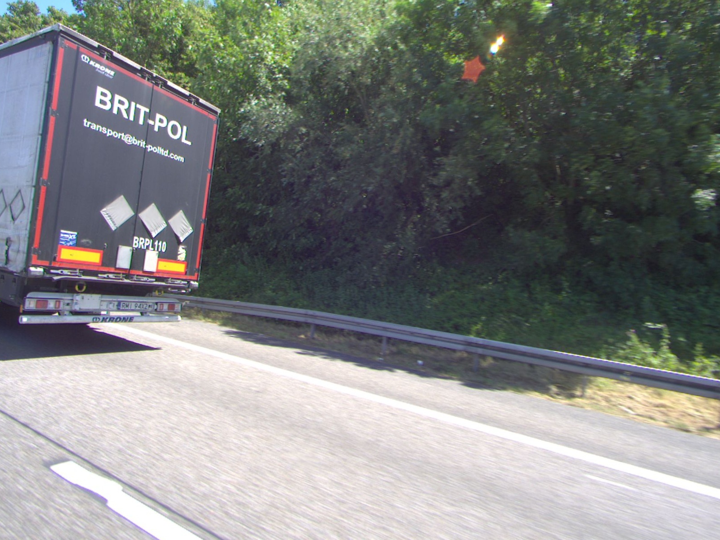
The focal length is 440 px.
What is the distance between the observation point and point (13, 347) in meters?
6.12

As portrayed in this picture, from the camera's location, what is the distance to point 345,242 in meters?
18.9

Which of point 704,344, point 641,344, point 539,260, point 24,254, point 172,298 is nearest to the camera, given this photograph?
point 24,254

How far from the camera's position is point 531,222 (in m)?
13.9

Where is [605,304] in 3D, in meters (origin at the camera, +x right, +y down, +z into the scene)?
(6.63, 0.90, 12.24)

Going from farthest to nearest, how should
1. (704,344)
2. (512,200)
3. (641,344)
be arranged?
(512,200) → (641,344) → (704,344)

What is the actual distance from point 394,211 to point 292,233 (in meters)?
3.92

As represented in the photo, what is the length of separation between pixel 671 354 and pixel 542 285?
4741 millimetres

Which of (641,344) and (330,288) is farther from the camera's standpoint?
(330,288)

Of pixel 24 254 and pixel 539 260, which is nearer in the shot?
pixel 24 254

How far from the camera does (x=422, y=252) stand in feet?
50.1

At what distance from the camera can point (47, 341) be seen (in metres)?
6.76

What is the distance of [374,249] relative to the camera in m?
14.6

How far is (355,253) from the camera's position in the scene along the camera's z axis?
619 inches

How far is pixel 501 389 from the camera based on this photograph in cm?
811

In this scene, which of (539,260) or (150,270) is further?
(539,260)

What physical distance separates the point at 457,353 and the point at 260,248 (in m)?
9.63

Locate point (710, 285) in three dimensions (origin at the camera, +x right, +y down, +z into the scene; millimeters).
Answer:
(9221, 388, 12050)

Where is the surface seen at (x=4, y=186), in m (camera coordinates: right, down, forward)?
(-4.56, -1.03, 5.56)

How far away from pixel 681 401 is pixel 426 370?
15.2 ft

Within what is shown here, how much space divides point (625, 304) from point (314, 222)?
9819mm

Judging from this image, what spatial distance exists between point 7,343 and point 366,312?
8.42 meters

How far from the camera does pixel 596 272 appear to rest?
11800 millimetres
